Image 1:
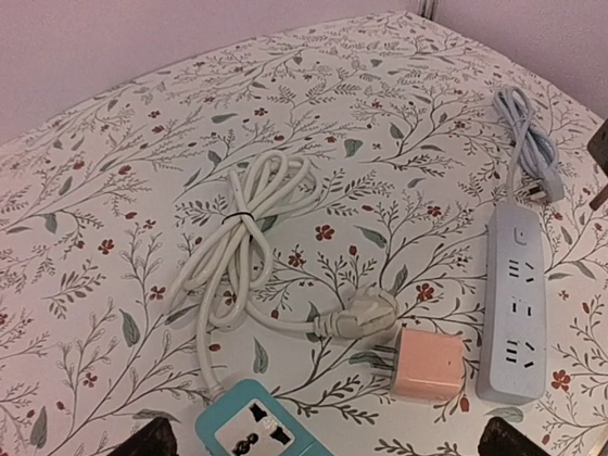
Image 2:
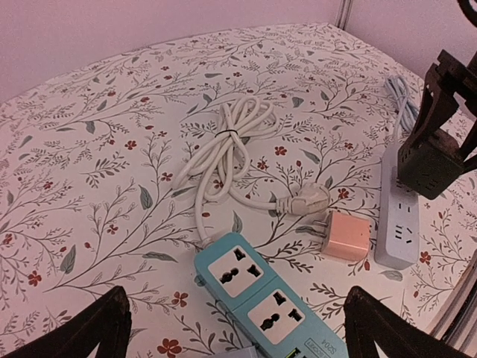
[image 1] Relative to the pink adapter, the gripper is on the left.
